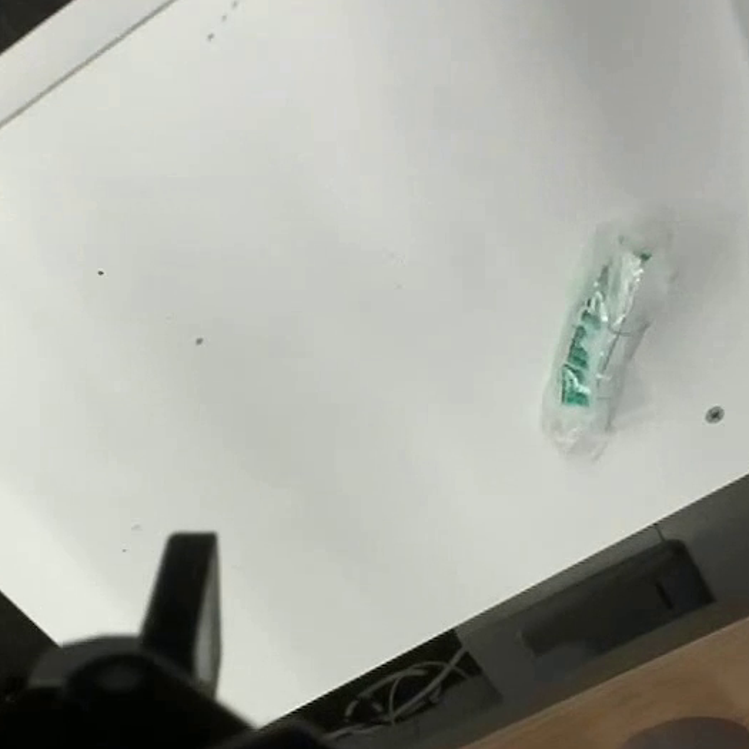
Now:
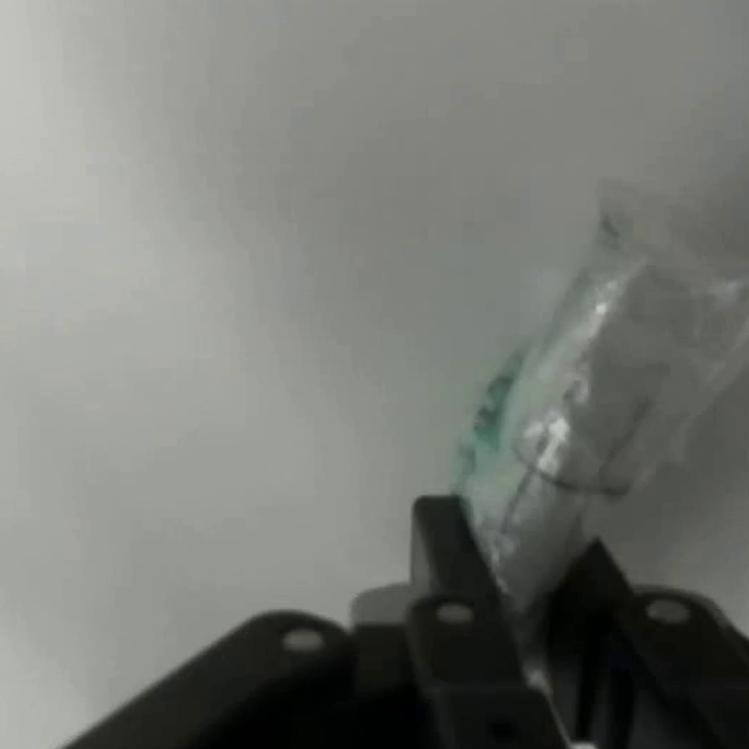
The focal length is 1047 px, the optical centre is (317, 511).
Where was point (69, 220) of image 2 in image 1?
[454, 257]
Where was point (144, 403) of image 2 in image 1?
[470, 326]
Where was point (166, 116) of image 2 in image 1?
[496, 221]
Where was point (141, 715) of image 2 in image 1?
on the gripper
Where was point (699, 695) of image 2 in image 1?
on the gripper
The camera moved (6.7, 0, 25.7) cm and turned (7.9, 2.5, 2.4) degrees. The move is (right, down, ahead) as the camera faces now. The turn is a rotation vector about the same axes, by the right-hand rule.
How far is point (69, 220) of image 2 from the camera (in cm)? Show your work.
In image 1: (454, 257)
Lens distortion: small
With the camera's turn undone = (454, 257) rotated by (-7.9, -2.5, -2.4) degrees = (398, 402)
Shift in x = 398 − 69 = 329 px
Pixels from centre = 398 − 317 = 81 px
Depth = (focal length × move right − pixels from centre × move ahead) / shift = (1047 × 6.7 − 81 × 25.7) / 329 = (7014.9 − 2081.7) / 329 = 4933.2 / 329 = 15.0 cm
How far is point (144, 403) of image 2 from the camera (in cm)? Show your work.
In image 1: (470, 326)
Lens distortion: small
With the camera's turn undone = (470, 326) rotated by (-7.9, -2.5, -2.4) degrees = (417, 468)
Shift in x = 417 − 144 = 273 px
Pixels from centre = 417 − 317 = 100 px
Depth = (focal length × move right − pixels from centre × move ahead) / shift = (1047 × 6.7 − 100 × 25.7) / 273 = (7014.9 − 2570) / 273 = 4444.9 / 273 = 16.3 cm
